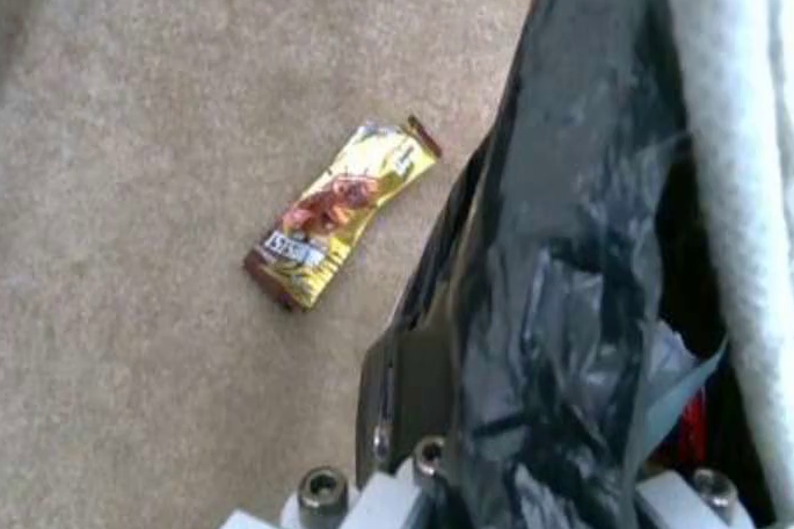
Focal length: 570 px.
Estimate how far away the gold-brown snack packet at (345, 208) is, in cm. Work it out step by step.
Physical size ≈ 6.3 cm
Edge pixels: (315, 182), (366, 226)
Size in pixels = √((366 − 315)² + (226 − 182)²) = 67 px
Depth = focal length × physical size / size in pixels = 570 × 6.3 / 67 = 53.6 cm
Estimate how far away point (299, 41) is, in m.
0.61
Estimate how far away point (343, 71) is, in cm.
61.5
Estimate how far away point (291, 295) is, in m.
0.51
